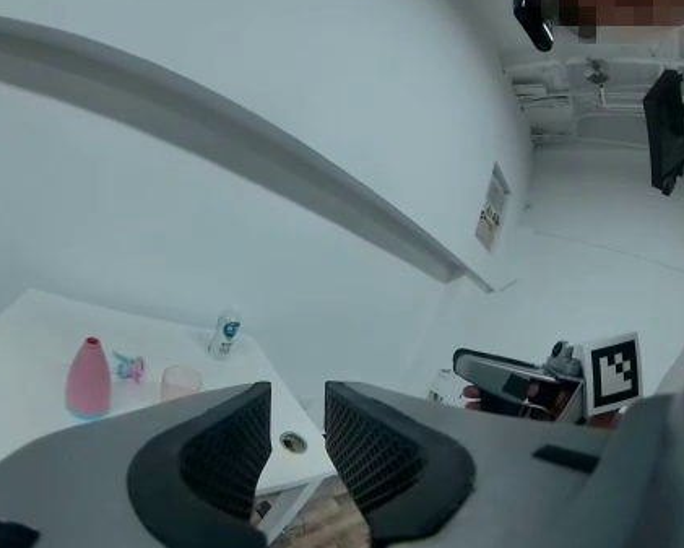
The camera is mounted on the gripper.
Between the cup at (179, 381) and the surface at (497, 114), the one more in the foreground is the cup at (179, 381).
The distance from the camera to the surface at (156, 309) is 71.7 centimetres.
The range from the camera to the container at (293, 443) is 50.6 centimetres.
The extra depth of the surface at (436, 322) over the surface at (197, 124) is 124.5 centimetres.
The camera sees the surface at (471, 220) at a depth of 154.3 centimetres.
Depth comparison of the surface at (197, 343) and the surface at (522, 257): the farther is the surface at (522, 257).
